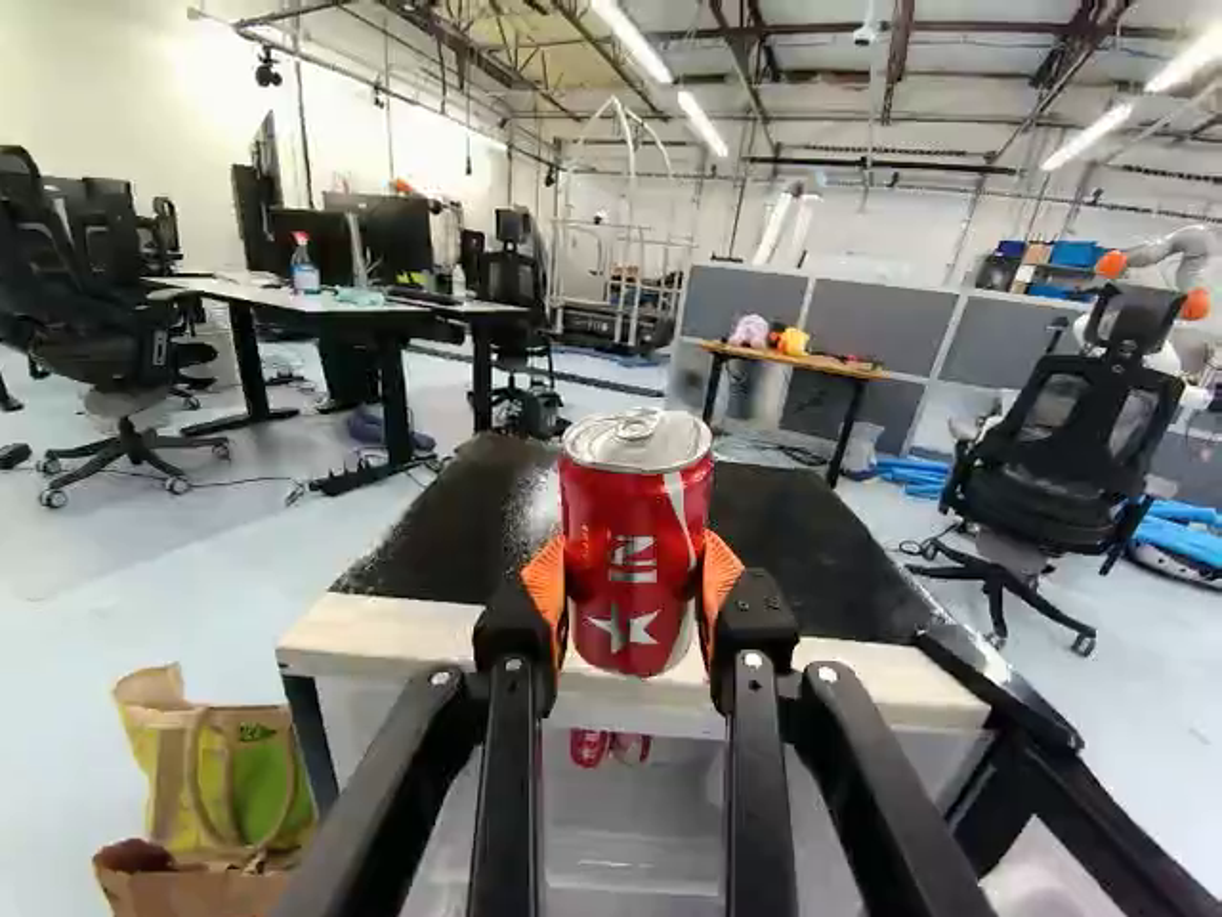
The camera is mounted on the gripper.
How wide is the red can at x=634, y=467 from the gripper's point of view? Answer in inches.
2.1 inches
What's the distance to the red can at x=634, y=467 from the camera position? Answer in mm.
158 millimeters
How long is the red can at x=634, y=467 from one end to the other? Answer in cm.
11.6 centimeters
